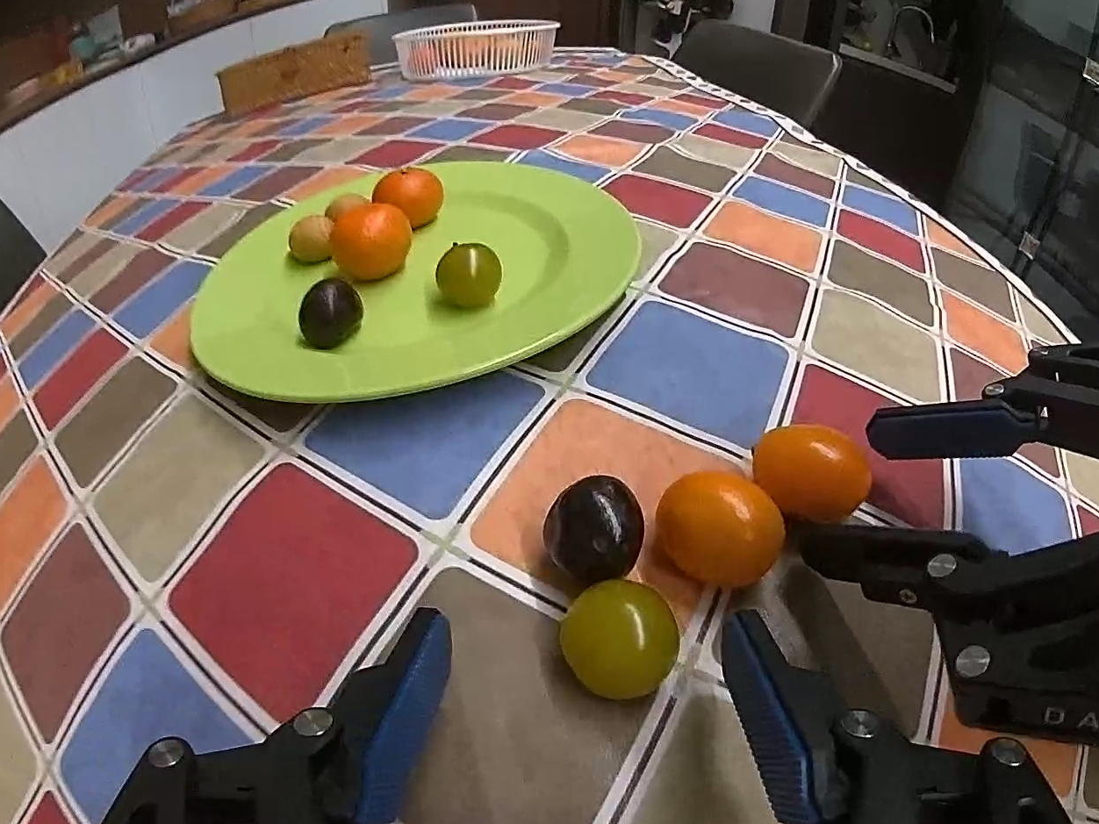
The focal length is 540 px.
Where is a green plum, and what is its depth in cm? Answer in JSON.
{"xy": [621, 640], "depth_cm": 11.9}
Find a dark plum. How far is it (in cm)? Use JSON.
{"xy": [594, 523], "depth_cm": 13.4}
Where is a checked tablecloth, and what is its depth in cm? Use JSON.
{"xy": [285, 561], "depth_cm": 14.9}
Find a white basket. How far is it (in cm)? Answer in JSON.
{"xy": [476, 47], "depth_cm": 57.1}
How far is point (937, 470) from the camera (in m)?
0.185
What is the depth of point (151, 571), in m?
0.141
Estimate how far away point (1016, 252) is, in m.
0.927
